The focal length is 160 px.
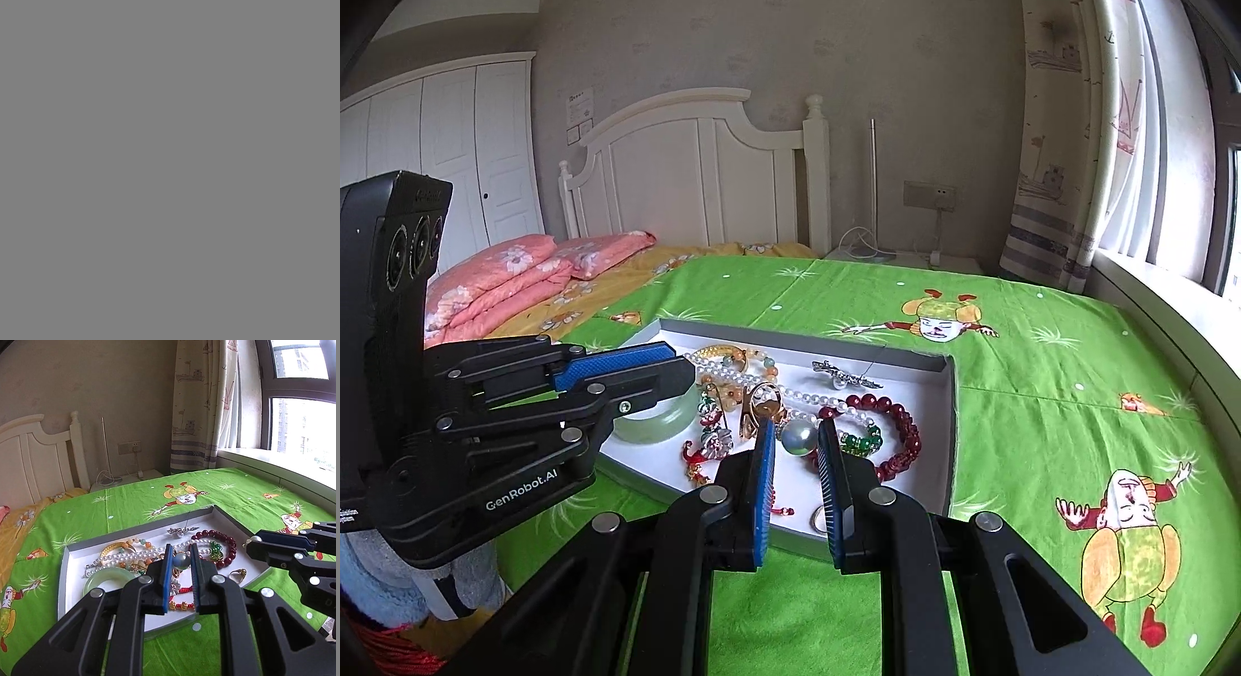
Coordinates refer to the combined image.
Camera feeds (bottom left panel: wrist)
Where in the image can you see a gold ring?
(238, 575)

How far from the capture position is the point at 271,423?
77.6 centimetres

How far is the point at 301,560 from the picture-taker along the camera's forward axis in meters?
0.077

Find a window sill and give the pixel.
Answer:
(286,461)

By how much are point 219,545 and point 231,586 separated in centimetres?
18.0

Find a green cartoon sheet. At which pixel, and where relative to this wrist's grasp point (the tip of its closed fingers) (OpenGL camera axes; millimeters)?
(156, 500), offset (-40, 57, -289)

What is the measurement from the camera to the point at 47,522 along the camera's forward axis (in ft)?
1.181

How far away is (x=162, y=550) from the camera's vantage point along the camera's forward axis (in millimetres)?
235

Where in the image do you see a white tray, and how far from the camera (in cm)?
[74, 562], 23.0 cm

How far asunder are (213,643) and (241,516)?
0.866 feet

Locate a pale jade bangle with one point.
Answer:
(105, 581)

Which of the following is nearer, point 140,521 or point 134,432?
point 140,521

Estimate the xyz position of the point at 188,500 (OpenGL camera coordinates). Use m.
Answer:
(0.053, 0.019, -0.404)

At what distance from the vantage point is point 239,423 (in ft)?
2.551

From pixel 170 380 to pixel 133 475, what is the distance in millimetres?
827

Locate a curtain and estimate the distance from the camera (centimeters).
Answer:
(203,404), 77.1 centimeters

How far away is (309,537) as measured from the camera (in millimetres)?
102

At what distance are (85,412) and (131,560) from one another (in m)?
1.142

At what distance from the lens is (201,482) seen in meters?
0.510

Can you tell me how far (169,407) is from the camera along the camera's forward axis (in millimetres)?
1073

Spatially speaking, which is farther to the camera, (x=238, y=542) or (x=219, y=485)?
(x=219, y=485)

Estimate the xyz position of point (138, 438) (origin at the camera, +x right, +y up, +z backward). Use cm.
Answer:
(-22.7, 52.7, -111.0)
